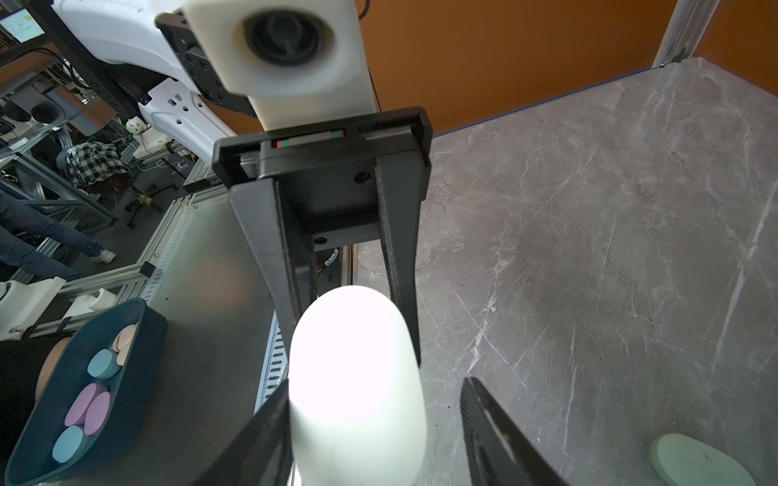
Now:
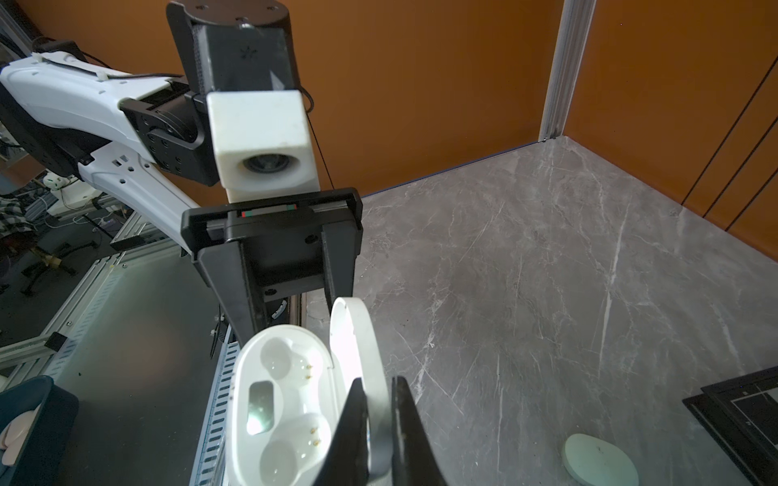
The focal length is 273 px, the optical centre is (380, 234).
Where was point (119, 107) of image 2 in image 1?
[156, 24]
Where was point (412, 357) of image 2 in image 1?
[469, 319]
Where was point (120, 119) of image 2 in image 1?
[159, 40]
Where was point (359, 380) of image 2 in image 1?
moved
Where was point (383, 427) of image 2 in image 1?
moved
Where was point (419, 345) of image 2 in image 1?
[478, 307]
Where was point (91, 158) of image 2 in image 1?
[149, 97]
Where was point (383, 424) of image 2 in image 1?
moved
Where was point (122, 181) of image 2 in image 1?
[178, 122]
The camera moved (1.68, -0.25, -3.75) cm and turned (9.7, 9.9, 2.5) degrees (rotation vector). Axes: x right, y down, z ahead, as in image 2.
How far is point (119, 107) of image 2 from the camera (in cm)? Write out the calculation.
In image 1: (156, 24)
Lens distortion: small, but non-square pixels can throw off triangulation
Depth ≈ 21.6 cm
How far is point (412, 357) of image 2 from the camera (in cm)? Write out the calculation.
In image 1: (469, 319)
Lens distortion: small
Without the rotation = (469, 319) rotated by (-9.7, -9.9, -2.5) degrees = (428, 365)
Parallax in x = 428 - 412 = 16 px
Pixels from centre = 428 - 380 = 48 px
Depth = (focal length × move right - pixels from centre × move ahead) / parallax = (273 × 1.68 - 48 × (-3.75)) / 16 = (458.64 - (-180)) / 16 = 638.64 / 16 = 39.9 cm
